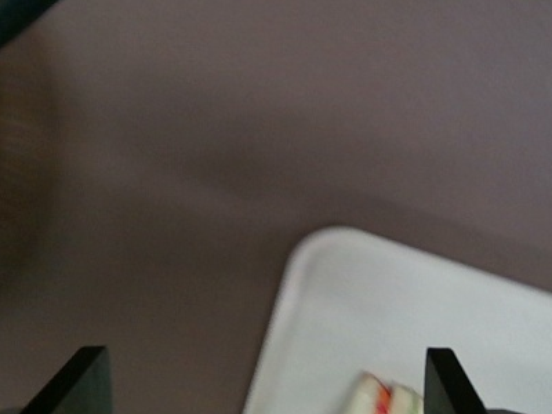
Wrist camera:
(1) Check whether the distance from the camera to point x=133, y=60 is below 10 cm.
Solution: no
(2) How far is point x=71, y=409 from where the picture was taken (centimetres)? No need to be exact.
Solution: 13 cm
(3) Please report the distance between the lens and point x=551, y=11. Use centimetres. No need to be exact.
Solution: 27 cm
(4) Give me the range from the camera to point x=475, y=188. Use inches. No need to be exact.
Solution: 11 in
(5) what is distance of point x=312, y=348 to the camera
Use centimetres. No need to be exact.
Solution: 33 cm
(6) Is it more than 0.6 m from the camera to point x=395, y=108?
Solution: no
